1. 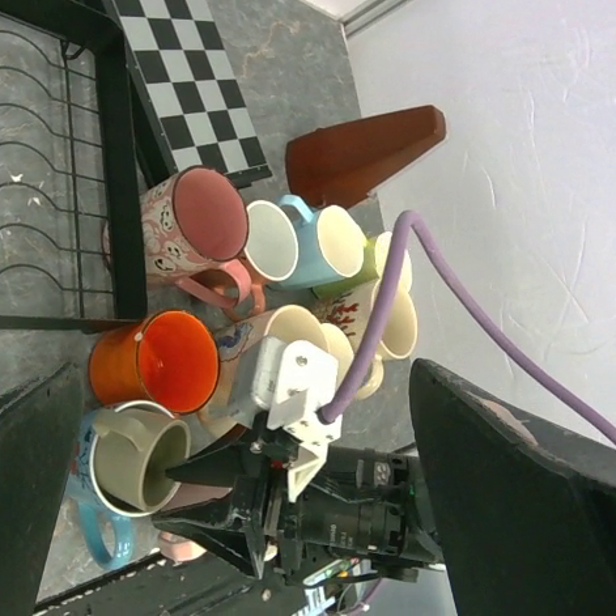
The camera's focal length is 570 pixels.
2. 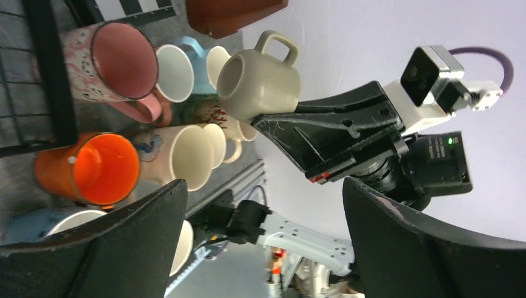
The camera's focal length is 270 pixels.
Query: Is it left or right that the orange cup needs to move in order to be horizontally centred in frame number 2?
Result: right
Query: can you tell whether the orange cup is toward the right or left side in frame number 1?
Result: left
